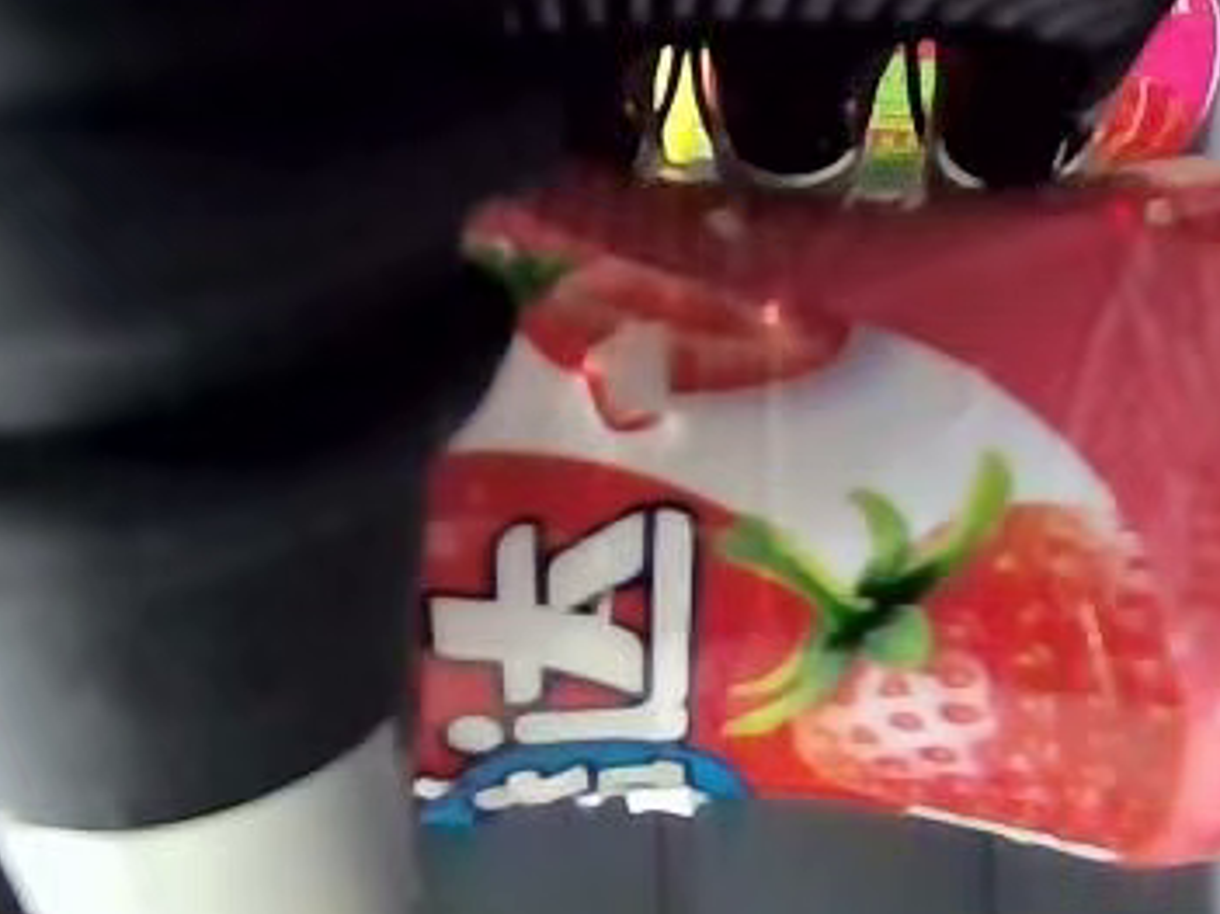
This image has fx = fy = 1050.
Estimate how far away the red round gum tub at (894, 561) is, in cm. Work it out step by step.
True size ≈ 5.0 cm
Opposite edges: (872, 808), (927, 206)
Size in pixels = sqrt((927 - 872)^2 + (808 - 206)^2) = 605 px
Distance from the camera = focal length * true size / size in pixels = 1050 * 5.0 / 605 = 8.7 cm
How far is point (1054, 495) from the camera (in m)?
0.083
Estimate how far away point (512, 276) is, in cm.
8.4
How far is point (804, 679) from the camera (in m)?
0.087
